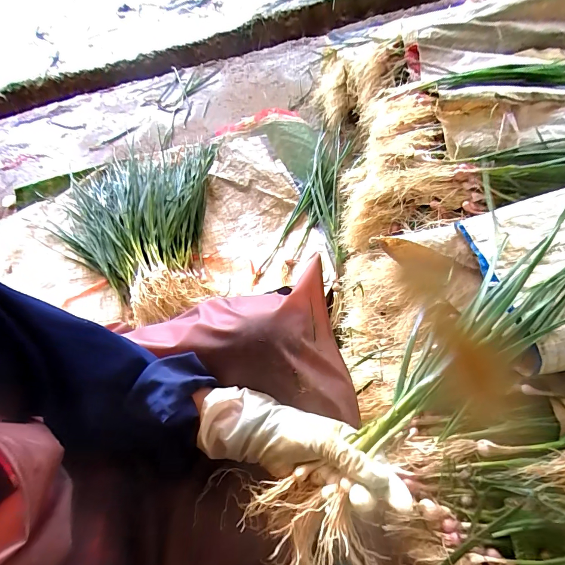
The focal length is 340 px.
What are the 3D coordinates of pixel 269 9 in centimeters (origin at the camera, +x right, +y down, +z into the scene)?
(-5.6, -113.2, 141.7)

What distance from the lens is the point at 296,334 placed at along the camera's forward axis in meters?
0.367

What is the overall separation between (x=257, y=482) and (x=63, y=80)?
1561 mm

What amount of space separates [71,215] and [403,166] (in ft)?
2.805

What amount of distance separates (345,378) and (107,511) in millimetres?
280

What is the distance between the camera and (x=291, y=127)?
102.5 cm

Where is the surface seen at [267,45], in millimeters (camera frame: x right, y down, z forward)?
(-65, -1007, 1450)

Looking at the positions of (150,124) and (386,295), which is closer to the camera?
(386,295)

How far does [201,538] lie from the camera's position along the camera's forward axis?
0.341 meters

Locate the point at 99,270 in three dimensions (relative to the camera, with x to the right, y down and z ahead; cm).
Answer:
(-46.5, -3.1, 86.9)

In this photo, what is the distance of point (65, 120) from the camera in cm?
119.6

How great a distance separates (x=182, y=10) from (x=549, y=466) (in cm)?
179.9

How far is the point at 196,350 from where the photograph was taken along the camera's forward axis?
35.7cm

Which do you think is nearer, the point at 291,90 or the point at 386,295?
the point at 386,295

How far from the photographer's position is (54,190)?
3.245 feet

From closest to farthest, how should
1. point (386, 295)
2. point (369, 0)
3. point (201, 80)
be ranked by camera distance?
point (386, 295) → point (201, 80) → point (369, 0)

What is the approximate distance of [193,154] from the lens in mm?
1042

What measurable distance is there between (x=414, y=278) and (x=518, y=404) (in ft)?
0.692

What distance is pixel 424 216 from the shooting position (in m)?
0.596

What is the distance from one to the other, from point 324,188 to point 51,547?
865mm

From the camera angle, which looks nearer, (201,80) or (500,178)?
(500,178)

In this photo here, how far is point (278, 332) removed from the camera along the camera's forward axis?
356mm

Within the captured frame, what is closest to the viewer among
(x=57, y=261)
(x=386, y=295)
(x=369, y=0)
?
(x=386, y=295)
